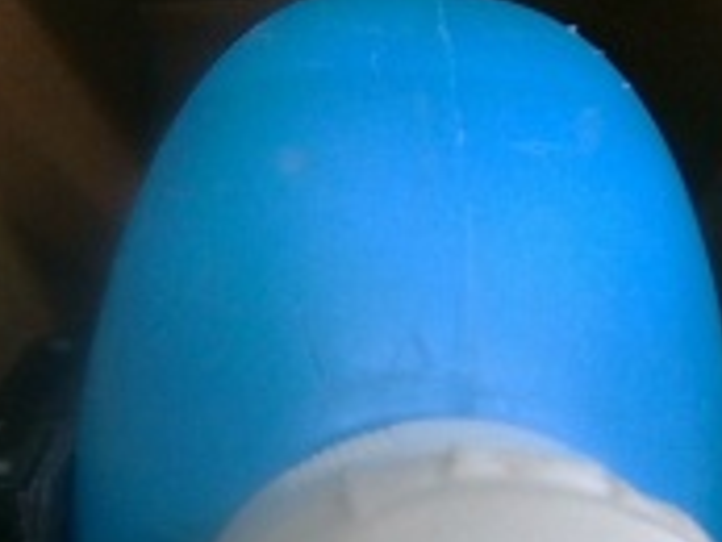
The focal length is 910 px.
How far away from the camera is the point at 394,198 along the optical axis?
71mm

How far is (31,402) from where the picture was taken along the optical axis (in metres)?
0.080

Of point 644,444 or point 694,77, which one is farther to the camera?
point 694,77

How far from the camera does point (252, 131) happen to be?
74 mm

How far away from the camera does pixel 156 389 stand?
69mm

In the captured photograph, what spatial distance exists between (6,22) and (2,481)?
56 millimetres

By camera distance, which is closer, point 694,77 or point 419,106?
point 419,106

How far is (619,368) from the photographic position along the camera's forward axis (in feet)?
0.237

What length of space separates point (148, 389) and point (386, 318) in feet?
0.064

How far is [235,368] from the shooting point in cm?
6.7

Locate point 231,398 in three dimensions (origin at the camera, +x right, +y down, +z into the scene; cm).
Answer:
(-1.0, 1.0, 6.7)

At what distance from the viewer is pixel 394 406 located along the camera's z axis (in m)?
0.066

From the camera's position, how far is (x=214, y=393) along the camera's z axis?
67 millimetres

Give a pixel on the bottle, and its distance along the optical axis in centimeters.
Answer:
[411,373], 6.7 centimeters

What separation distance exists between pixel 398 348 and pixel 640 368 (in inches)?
0.80

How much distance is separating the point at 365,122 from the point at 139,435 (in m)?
0.031

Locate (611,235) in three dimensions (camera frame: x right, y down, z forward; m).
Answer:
(0.020, -0.003, 0.075)
